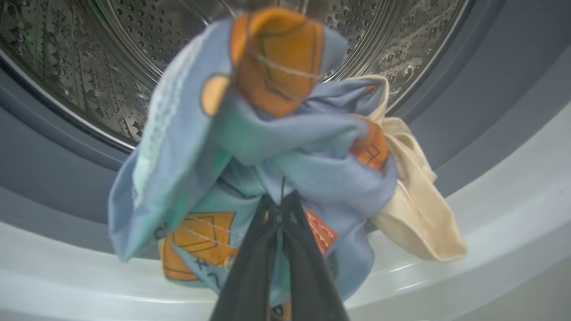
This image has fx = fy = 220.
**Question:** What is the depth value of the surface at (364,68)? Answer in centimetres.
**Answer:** Roughly 39.5 cm

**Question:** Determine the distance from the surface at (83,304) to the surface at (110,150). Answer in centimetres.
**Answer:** Roughly 11.7 cm

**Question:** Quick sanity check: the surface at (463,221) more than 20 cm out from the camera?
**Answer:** Nope

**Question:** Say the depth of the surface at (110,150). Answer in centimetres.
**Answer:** Roughly 17.4 cm

